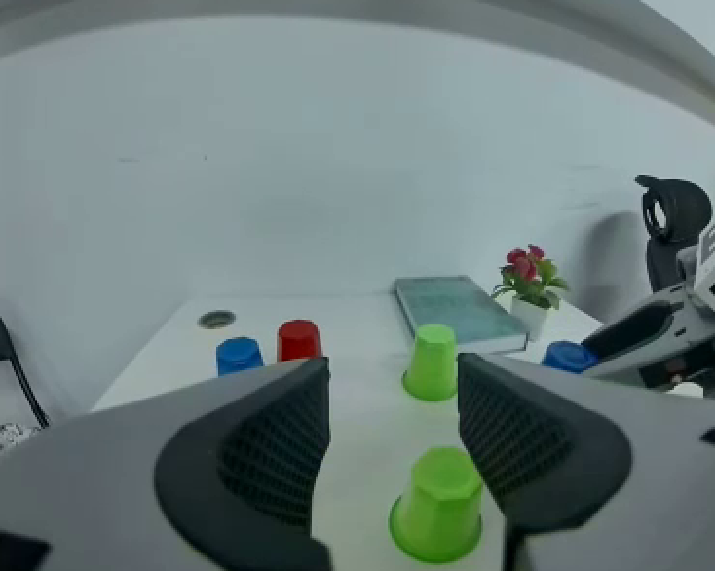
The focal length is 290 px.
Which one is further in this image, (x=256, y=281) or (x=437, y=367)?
(x=256, y=281)

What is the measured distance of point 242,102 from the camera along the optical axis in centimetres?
47.0

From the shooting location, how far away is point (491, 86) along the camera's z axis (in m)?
0.49

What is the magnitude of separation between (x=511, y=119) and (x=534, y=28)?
24.9 centimetres

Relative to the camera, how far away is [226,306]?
1.900 feet

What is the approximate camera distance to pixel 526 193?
23.39 inches

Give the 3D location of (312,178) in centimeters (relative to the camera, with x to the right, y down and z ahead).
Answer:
(-9.0, -20.3, 54.0)

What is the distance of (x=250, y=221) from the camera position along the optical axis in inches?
22.08

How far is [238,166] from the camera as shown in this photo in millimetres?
518

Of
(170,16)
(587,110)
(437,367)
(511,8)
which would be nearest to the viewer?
(437,367)

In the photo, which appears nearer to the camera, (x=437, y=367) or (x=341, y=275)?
(x=437, y=367)

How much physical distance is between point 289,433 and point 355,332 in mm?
418

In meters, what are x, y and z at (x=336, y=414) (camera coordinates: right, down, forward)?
(-0.026, 0.150, 0.345)

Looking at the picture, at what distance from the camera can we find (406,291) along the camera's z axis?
58.0 cm

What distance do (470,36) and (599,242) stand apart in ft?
2.17

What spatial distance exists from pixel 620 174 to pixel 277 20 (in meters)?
0.96

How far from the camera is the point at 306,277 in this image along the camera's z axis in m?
0.62

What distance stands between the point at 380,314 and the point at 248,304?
0.859 feet

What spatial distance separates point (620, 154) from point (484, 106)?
0.48m

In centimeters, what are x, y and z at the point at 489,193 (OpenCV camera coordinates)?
(29.3, -19.5, 58.5)

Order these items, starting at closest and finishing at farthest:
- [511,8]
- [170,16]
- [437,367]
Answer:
[437,367]
[170,16]
[511,8]

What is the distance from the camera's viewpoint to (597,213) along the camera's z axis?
2.091ft

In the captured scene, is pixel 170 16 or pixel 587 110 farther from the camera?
pixel 587 110
